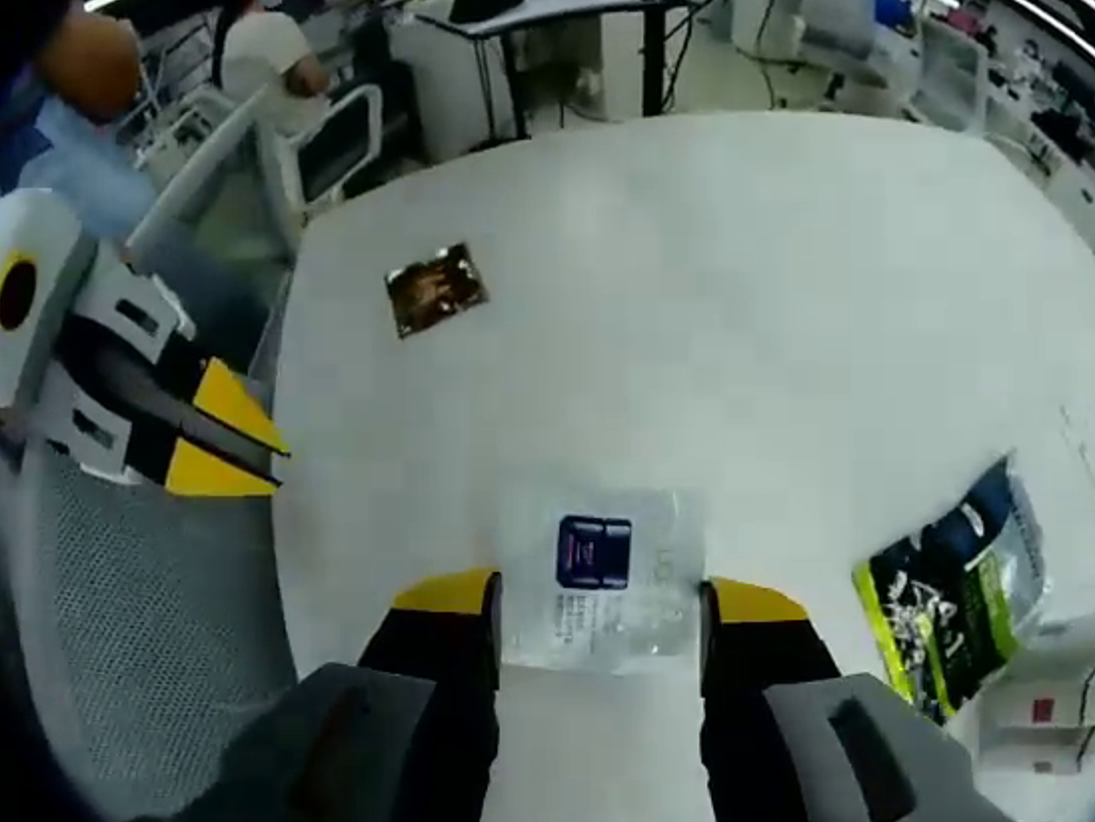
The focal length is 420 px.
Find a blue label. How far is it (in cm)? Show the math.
Location: (592, 575)
Edges: (558, 551), (630, 555)
Span in the image = sqrt((630 - 558)^2 + (555 - 551)^2) = 72 px
True span: about 2.1 cm
Distance from the camera = focal length * true span / span in the image = 420 * 2.1 / 72 = 12.2 cm
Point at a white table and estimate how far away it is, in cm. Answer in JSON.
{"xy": [764, 285], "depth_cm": 24.8}
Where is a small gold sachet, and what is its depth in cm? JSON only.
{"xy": [436, 289], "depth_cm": 25.9}
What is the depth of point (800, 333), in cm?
22.8
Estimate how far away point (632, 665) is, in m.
0.109
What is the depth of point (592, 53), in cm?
136.7
